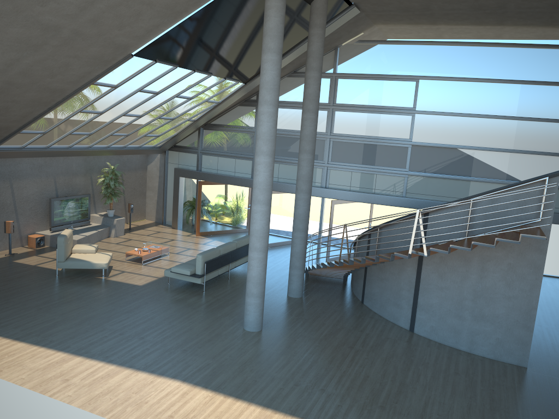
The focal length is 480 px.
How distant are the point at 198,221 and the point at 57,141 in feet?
18.7

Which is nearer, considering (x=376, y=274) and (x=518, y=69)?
(x=376, y=274)

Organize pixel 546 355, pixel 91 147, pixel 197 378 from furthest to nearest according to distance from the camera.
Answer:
pixel 91 147
pixel 546 355
pixel 197 378

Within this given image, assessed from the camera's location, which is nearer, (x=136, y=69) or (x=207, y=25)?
(x=207, y=25)

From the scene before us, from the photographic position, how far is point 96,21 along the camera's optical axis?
323 inches

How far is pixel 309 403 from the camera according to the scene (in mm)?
7186

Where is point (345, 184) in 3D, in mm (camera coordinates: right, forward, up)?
(2049, 14957, 784)

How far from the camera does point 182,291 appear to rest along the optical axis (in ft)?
37.9

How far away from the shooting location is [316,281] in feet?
42.8

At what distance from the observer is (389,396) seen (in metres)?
7.53

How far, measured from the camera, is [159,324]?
954 cm

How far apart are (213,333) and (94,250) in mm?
4956

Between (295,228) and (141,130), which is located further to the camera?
(141,130)

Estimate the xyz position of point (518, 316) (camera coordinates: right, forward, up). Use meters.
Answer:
(4.36, 8.84, -1.95)

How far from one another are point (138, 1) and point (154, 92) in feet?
13.8

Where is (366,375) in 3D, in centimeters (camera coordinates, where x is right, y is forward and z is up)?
(146, 816, -279)

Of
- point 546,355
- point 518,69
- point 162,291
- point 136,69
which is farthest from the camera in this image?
point 518,69

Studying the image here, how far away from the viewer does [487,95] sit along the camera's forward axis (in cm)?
1340

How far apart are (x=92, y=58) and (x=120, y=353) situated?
220 inches

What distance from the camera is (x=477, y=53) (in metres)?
13.3

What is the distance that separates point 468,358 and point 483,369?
0.44 meters

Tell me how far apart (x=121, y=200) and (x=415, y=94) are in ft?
36.0

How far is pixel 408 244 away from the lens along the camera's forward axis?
398 inches
